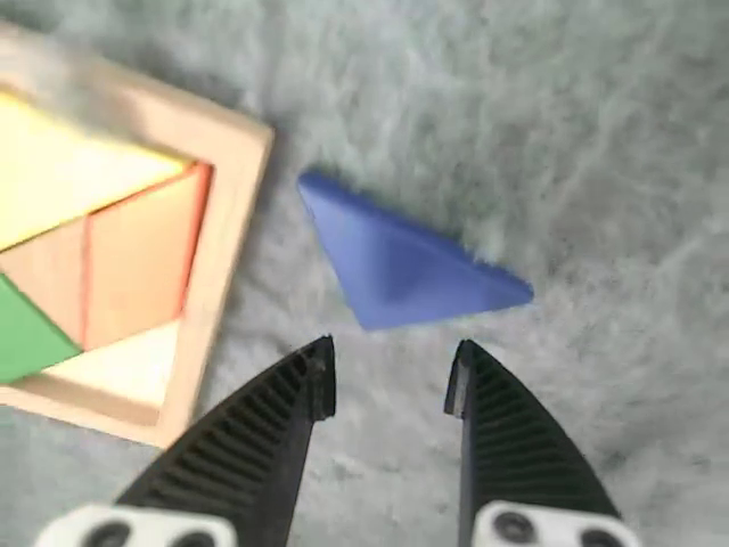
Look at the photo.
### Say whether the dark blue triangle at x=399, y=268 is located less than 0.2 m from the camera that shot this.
Yes.

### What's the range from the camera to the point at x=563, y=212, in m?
From the viewpoint of this photo, the point at x=563, y=212 is 0.129 m away.

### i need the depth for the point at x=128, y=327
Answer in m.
Measured from the camera, the point at x=128, y=327 is 0.144 m away.

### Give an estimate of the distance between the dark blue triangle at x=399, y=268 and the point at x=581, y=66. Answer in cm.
The distance from the dark blue triangle at x=399, y=268 to the point at x=581, y=66 is 6.1 cm.

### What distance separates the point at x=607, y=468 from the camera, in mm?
The distance from the camera to the point at x=607, y=468 is 183 mm.

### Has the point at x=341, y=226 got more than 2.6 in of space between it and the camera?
Yes.

